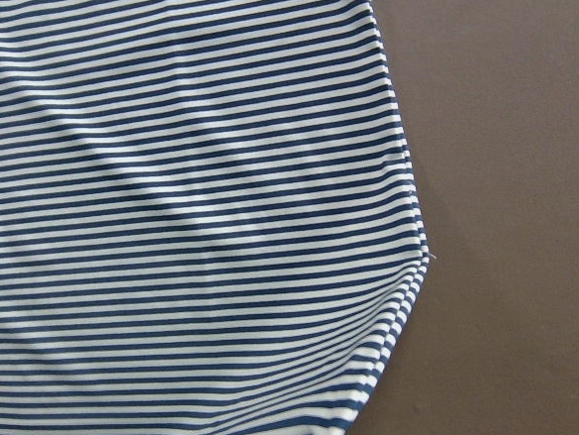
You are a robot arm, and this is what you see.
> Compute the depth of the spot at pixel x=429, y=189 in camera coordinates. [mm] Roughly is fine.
232 millimetres
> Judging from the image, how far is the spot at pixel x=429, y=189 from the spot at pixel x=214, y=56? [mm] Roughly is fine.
136 millimetres
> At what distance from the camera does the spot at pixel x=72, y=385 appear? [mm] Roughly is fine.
252 millimetres
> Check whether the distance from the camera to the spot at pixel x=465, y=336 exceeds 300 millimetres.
no
